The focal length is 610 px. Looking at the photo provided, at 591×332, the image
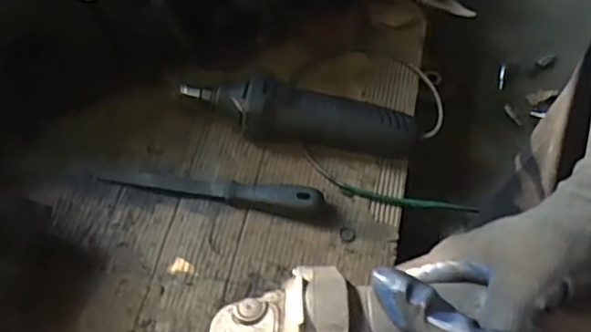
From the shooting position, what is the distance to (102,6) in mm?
704

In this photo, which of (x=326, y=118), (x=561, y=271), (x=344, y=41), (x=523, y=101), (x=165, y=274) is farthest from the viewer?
(x=523, y=101)

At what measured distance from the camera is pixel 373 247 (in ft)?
2.182

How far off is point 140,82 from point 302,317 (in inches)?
19.16

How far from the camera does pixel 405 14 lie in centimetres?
83.1

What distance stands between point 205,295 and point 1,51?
356mm

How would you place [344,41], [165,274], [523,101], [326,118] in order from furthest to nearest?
1. [523,101]
2. [344,41]
3. [326,118]
4. [165,274]

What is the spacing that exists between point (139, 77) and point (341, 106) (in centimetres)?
25.1

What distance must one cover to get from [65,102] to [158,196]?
16.5 centimetres

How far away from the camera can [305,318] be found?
0.341 m

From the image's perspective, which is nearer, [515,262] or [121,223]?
[515,262]

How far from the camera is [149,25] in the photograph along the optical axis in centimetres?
72.3

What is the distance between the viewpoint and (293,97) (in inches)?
27.31

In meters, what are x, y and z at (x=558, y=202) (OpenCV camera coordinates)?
(0.154, 0.021, 0.358)

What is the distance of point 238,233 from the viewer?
66.5 centimetres

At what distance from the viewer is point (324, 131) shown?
71.4 cm

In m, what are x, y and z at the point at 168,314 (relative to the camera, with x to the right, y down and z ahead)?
(-0.128, 0.149, 0.614)

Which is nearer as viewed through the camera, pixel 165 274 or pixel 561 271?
pixel 561 271

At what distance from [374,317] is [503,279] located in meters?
0.074

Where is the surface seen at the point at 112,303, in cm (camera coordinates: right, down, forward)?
(-18.5, 13.9, 61.8)

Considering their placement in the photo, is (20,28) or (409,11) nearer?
(20,28)

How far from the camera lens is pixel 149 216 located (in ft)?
2.217

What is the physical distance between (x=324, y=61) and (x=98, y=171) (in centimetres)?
31.5
